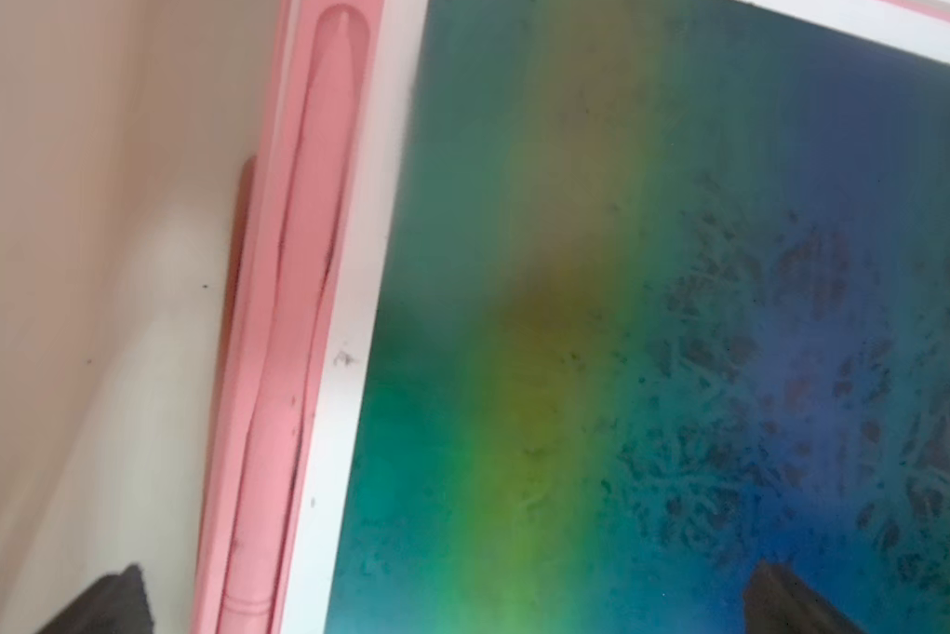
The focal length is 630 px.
Q: Should the hand be moved left or right to match up with the tablet?
A: right
Q: In the camera on the hand, the tablet is how much up or down from the gripper center line? Roughly is fine.
A: up: 2 cm
Q: In the approach direction, what's the distance between the fingertips and the tablet? Roughly is fine.
A: 6 cm
